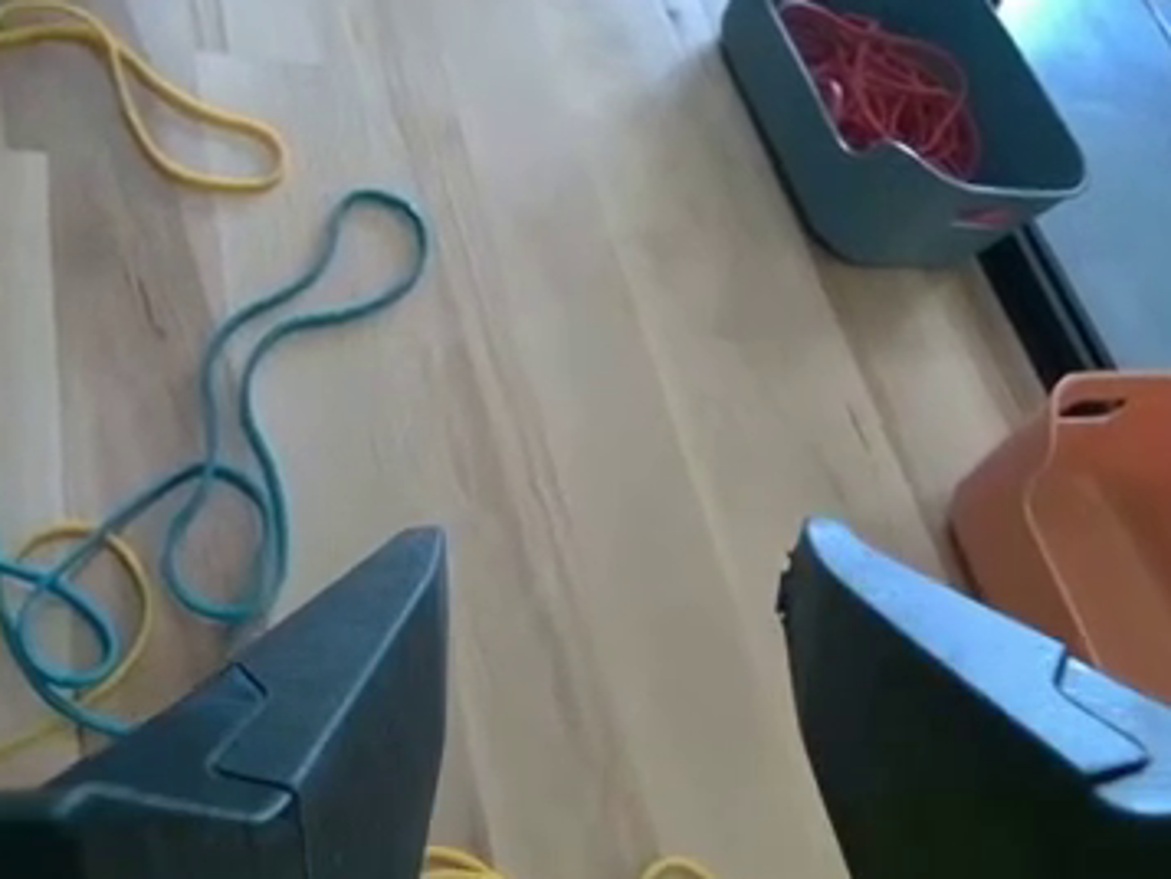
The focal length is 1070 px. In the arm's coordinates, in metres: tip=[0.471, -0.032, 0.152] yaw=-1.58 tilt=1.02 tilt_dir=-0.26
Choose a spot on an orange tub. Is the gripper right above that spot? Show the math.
Orange tub: pixel (1139, 539)
Where the gripper would land: (303, 854)
Gap right in the picture: about 0.287 m
Gap up in the picture: about 0.128 m
Picture right, in the arm's axes = (cos(yaw), sin(yaw)) = (cos(-1.58), sin(-1.58)) = (-0.009, -1.000)
Picture up, in the arm's axes = (-sin(yaw), cos(yaw)) = (1.000, -0.009)
Move = gap right * picture right + gap up * picture up = 0.287 * (-0.009, -1.000) + 0.128 * (1.000, -0.009) = (0.125, -0.288) m
Target = tip + move = (0.471, -0.032) + (0.125, -0.288) = (0.596, -0.320) m
Length of the move = sqrt(0.125^2 + (-0.288)^2) = 0.314 m
Lined up (within 0.02 m)? 0.314 >= 0.02, so no
